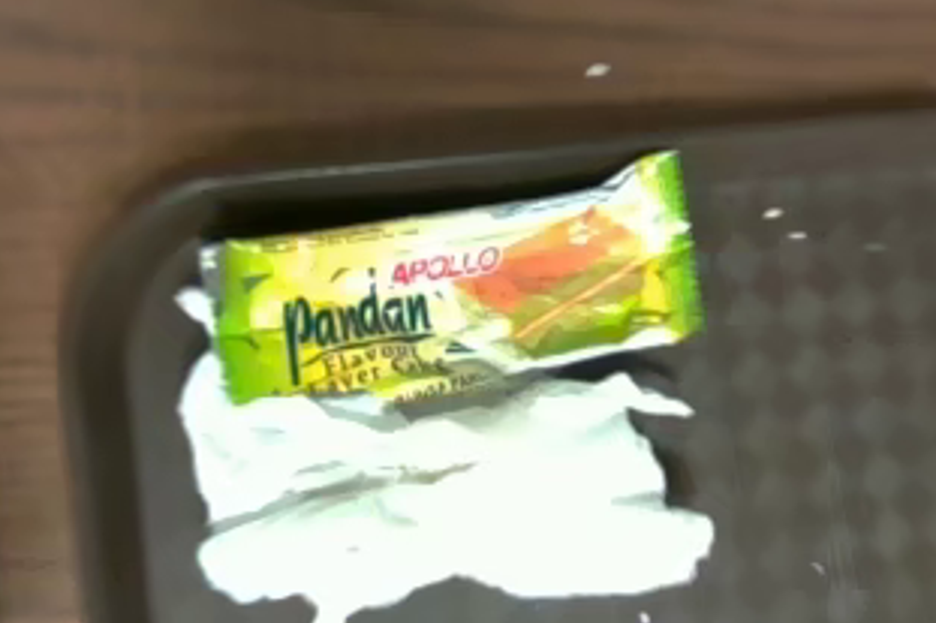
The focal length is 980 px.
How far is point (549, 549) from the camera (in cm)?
27.5
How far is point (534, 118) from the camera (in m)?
0.294
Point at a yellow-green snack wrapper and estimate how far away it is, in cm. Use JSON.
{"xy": [398, 311], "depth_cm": 27.2}
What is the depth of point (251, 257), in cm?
26.1
